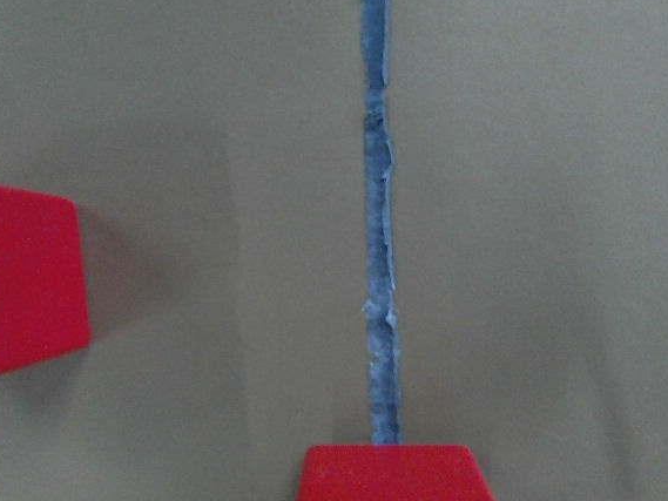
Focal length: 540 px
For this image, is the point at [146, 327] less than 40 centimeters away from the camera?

yes

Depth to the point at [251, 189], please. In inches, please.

approximately 7.0 inches

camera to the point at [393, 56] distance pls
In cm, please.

approximately 17.4 centimeters

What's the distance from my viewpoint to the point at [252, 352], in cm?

approximately 17.7 centimeters

